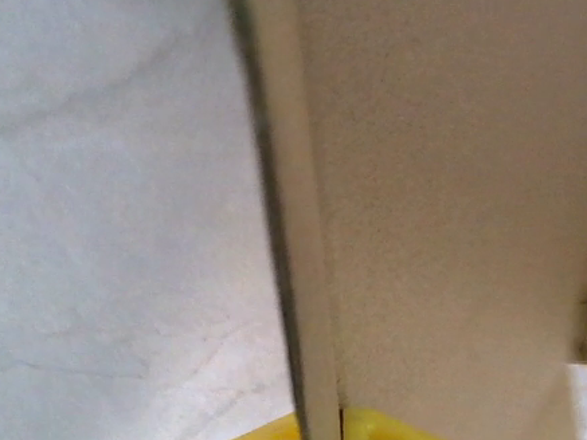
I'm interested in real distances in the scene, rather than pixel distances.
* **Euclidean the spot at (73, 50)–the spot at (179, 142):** 7 cm.
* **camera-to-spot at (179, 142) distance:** 28 cm.
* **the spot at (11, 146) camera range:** 27 cm.
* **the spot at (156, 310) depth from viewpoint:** 28 cm.
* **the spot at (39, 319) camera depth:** 28 cm.
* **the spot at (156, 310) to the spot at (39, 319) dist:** 6 cm.
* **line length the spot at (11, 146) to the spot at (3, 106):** 2 cm.
